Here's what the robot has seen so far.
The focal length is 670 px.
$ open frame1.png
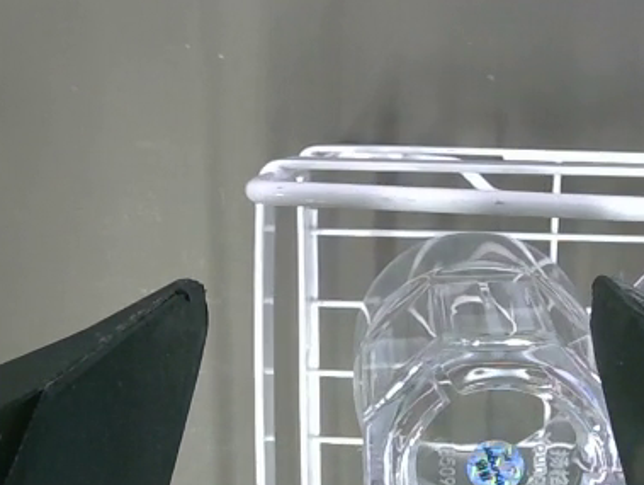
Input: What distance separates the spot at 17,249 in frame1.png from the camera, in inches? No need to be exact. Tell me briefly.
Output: Roughly 12 inches from the viewpoint.
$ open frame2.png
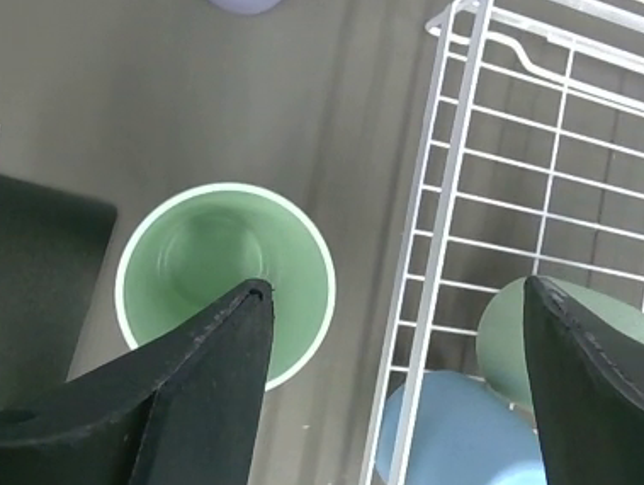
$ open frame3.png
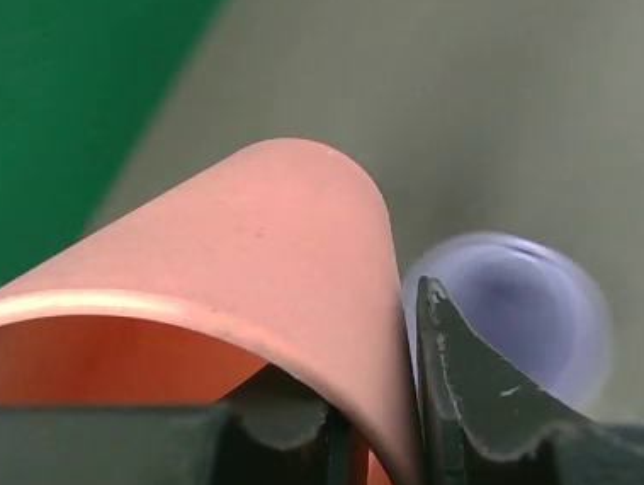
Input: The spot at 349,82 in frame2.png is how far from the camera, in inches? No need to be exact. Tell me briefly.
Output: Somewhere near 16 inches.
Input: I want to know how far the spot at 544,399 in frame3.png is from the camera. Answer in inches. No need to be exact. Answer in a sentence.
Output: I'd say 3 inches.
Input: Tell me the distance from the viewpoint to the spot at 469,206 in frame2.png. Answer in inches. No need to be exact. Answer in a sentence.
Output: It's 17 inches away.
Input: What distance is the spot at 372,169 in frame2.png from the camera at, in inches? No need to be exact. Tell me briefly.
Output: Approximately 16 inches.
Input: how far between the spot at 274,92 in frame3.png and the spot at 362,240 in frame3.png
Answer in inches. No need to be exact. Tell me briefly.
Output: Around 14 inches, point to point.
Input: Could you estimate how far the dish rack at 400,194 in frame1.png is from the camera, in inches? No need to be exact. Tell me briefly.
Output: Maybe 5 inches.
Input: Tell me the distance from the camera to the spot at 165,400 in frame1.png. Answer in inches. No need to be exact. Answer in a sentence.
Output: It's 5 inches away.
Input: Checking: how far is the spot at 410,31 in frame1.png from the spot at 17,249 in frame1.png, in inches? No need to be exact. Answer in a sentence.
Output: I'd say 8 inches.
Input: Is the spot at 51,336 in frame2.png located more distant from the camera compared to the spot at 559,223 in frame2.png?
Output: Nope
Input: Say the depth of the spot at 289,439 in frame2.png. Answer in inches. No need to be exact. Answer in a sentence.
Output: The spot at 289,439 in frame2.png sits about 16 inches away.
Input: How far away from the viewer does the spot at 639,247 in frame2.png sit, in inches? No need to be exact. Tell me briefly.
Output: Maybe 18 inches.
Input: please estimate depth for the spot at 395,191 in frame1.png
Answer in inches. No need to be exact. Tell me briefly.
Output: 5 inches.
